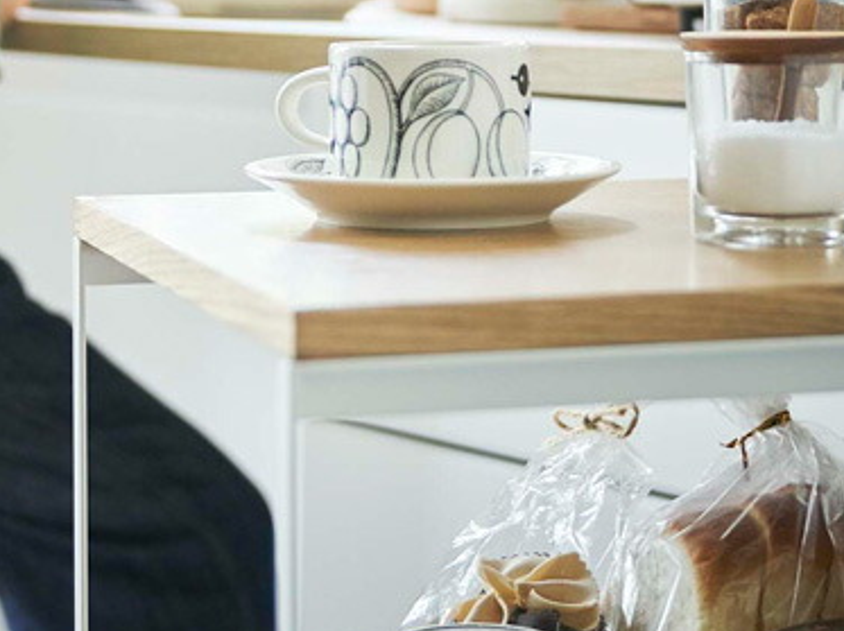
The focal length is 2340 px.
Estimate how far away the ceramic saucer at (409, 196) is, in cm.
86.3
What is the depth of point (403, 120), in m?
0.876
